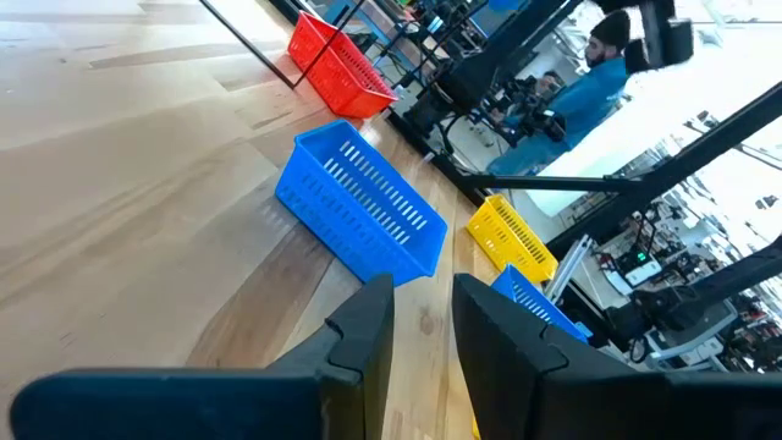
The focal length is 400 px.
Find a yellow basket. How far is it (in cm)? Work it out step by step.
Location: (511, 245)
Edges: (479, 208), (541, 280)
Apparent size = √((541 - 479)² + (280 - 208)²) = 95 px
Actual size ≈ 15.0 cm
Distance = focal length × actual size / apparent size = 400 × 15.0 / 95 = 63.2 cm
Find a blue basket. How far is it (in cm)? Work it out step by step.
Location: (343, 190)
Edges: (296, 142), (429, 275)
Apparent size = √((429 - 296)² + (275 - 142)²) = 188 px
Actual size ≈ 14.8 cm
Distance = focal length × actual size / apparent size = 400 × 14.8 / 188 = 31.5 cm
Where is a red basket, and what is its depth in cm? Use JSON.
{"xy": [357, 95], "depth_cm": 54.5}
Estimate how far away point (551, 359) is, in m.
0.061
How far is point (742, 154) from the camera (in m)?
3.507
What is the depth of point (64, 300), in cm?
18.0
